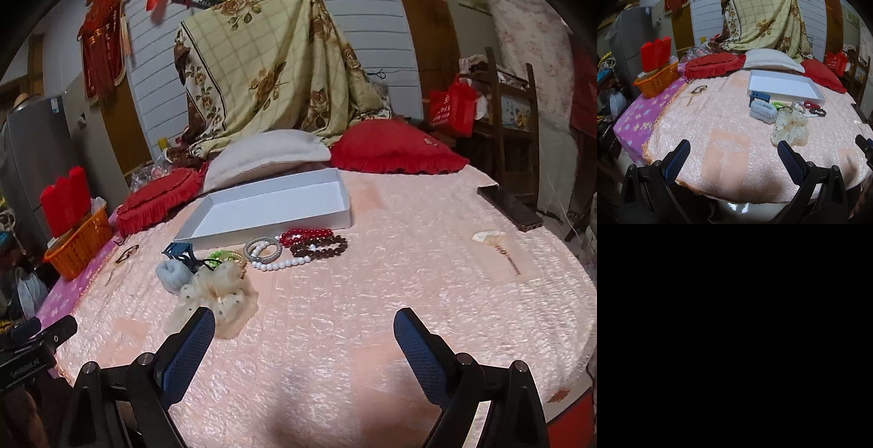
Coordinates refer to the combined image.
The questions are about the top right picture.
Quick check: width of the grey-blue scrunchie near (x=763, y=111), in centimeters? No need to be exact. Approximately 5 centimeters.
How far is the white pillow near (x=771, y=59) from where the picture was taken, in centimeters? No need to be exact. Maybe 54 centimeters.
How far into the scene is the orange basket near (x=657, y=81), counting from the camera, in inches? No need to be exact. Looks like 17 inches.
